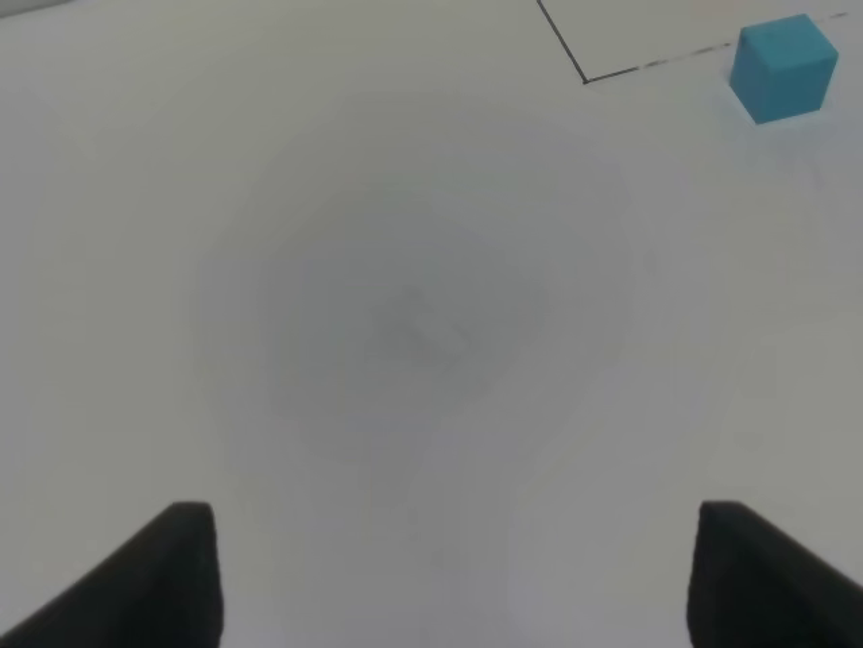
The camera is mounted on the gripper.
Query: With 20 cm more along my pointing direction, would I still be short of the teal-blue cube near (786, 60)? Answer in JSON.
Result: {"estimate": true}
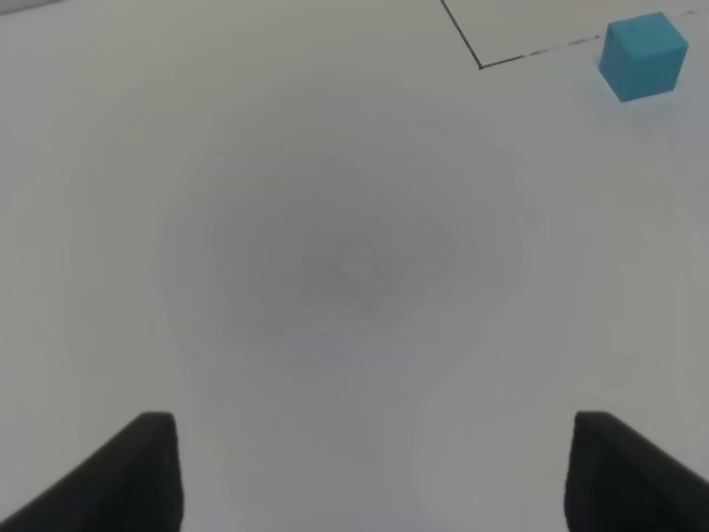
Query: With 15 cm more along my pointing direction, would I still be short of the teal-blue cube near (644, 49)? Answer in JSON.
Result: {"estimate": true}
